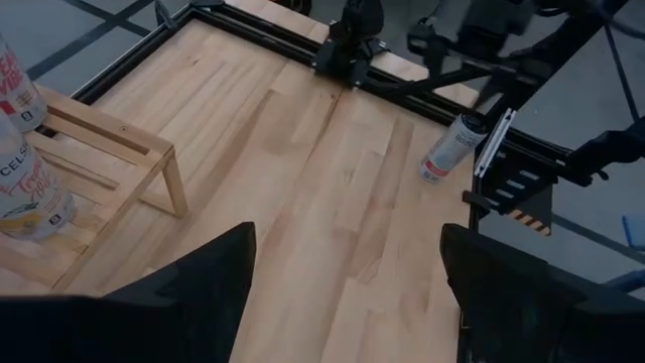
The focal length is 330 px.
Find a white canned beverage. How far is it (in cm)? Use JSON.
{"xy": [465, 135], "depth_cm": 56.0}
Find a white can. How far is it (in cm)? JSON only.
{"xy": [23, 105], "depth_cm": 31.9}
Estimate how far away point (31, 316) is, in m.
0.036
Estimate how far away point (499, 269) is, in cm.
7.7
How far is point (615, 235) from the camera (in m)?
1.942
